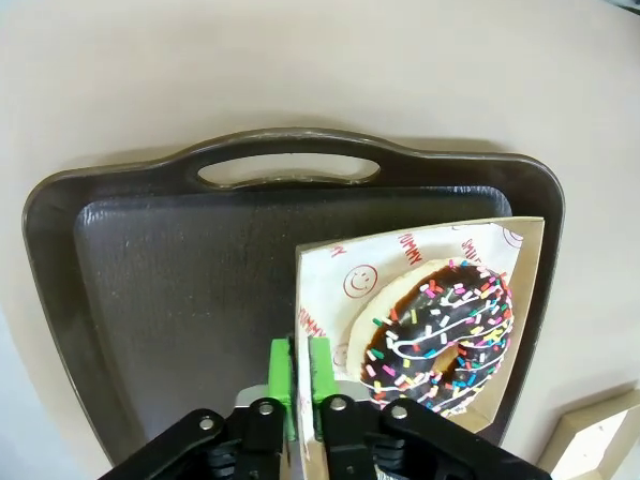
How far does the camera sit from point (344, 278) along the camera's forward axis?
0.512 feet

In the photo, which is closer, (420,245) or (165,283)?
(420,245)

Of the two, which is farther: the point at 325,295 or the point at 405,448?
the point at 325,295

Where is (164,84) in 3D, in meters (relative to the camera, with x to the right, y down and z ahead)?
(-0.078, -0.079, 0.176)

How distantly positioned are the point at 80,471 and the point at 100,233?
0.248 m

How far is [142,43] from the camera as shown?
168 millimetres

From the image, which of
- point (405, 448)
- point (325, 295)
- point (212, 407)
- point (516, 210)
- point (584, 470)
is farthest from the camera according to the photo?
point (584, 470)

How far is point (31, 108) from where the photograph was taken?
0.556 ft

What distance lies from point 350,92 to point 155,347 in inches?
7.37

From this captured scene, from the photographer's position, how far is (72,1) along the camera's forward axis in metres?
0.153

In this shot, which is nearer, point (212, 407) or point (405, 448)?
point (405, 448)

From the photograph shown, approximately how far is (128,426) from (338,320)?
199 millimetres

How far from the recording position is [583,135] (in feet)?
0.662

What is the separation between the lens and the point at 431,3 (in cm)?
17.3

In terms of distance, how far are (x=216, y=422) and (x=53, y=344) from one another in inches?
8.15

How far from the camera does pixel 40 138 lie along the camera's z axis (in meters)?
0.176

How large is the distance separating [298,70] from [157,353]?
0.609 feet

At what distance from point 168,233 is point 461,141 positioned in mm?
167

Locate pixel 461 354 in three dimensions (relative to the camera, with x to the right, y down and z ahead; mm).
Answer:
(66, 53, 167)

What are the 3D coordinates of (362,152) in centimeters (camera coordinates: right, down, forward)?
(1.9, -3.8, 16.4)

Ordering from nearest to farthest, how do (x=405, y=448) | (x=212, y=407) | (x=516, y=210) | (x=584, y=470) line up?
(x=405, y=448) → (x=516, y=210) → (x=212, y=407) → (x=584, y=470)

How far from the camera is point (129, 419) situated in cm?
24.0

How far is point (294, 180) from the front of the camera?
0.634 feet
